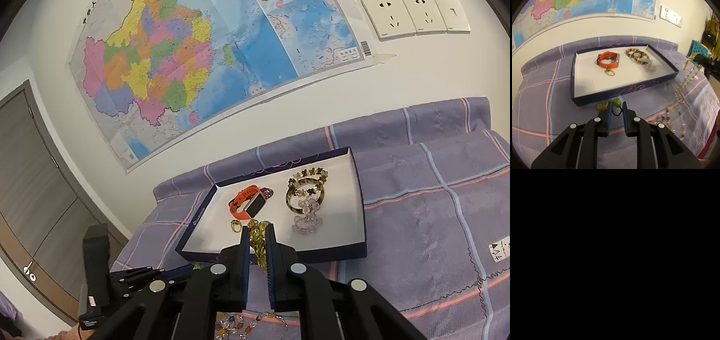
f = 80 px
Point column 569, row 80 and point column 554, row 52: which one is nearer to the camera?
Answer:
point column 569, row 80
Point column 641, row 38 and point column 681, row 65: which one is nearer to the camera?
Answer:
point column 681, row 65
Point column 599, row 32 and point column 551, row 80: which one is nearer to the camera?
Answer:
point column 551, row 80
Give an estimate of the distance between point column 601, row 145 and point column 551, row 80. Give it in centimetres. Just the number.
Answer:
21.5
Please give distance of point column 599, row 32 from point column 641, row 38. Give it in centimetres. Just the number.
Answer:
20.6
